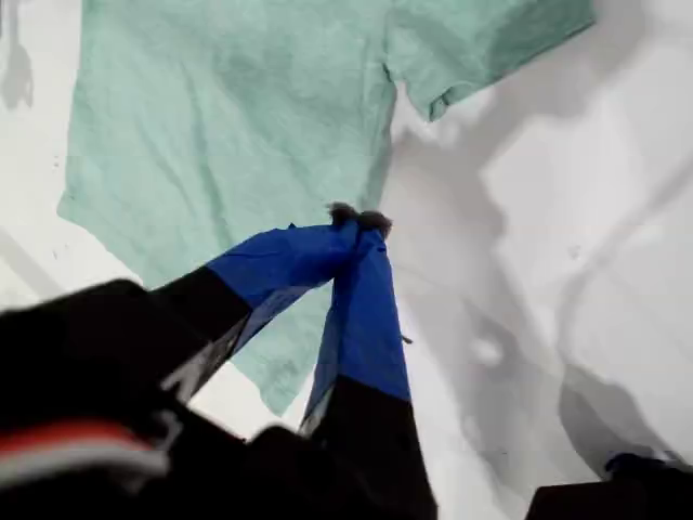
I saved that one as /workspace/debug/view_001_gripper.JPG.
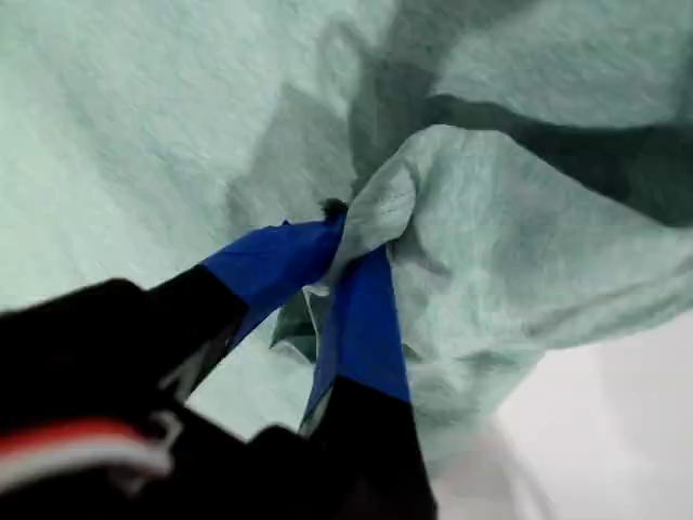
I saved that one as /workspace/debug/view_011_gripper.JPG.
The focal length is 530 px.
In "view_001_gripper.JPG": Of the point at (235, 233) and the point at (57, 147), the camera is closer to the point at (235, 233).
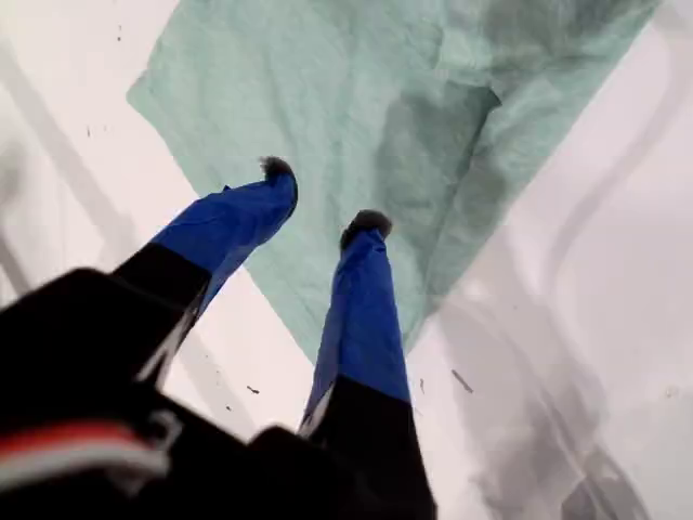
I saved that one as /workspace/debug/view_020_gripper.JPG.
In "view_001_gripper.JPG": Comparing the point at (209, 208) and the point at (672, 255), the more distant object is the point at (209, 208).
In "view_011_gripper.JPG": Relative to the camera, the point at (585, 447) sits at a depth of twenty centimetres.
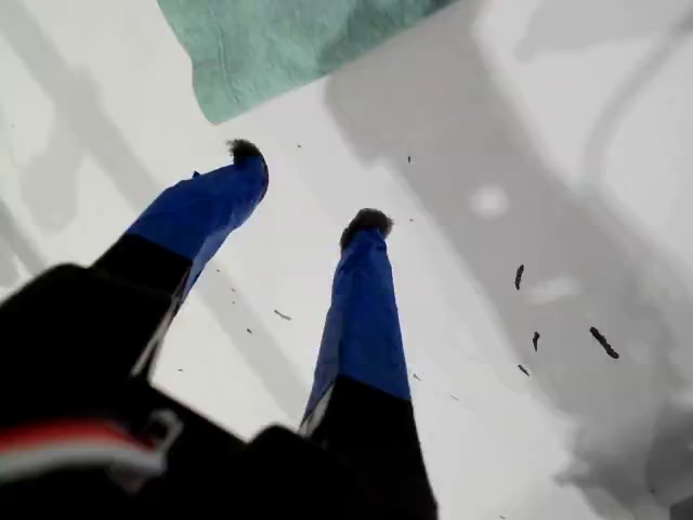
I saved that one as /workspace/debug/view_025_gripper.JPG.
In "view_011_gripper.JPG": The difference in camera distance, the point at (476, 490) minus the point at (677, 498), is three centimetres.
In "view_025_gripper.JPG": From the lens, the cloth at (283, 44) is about twenty-two centimetres away.
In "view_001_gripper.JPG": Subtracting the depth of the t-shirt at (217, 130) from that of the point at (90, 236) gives ten centimetres.
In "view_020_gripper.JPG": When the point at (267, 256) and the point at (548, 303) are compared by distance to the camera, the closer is the point at (548, 303).
